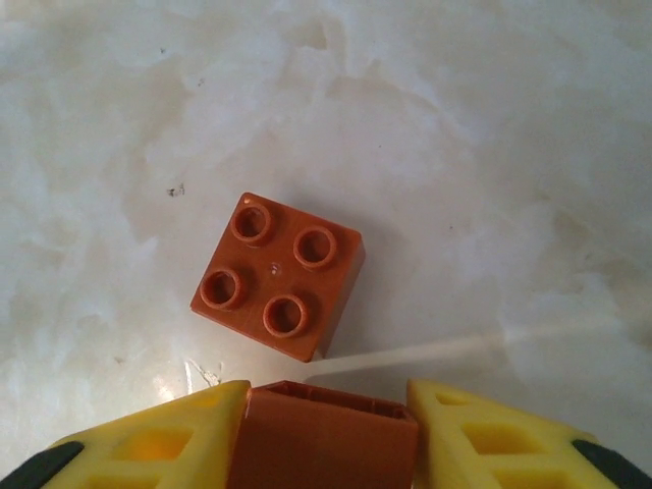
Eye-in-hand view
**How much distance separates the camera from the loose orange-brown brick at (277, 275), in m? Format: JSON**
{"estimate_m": 0.091}

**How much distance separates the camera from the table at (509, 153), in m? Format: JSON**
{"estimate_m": 0.110}

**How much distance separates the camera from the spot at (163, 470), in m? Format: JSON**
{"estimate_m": 0.057}

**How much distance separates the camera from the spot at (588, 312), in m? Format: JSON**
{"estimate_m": 0.098}

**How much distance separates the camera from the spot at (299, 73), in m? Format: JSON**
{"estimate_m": 0.127}

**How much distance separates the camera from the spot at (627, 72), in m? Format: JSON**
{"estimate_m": 0.110}

